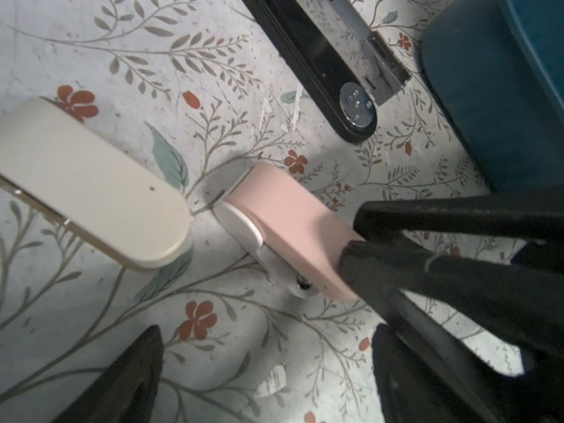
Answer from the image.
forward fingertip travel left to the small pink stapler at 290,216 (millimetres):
23
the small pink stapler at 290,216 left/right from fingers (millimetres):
right by 10
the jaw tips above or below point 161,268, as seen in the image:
below
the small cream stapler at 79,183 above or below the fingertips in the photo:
above
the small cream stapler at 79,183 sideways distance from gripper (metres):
left by 0.050
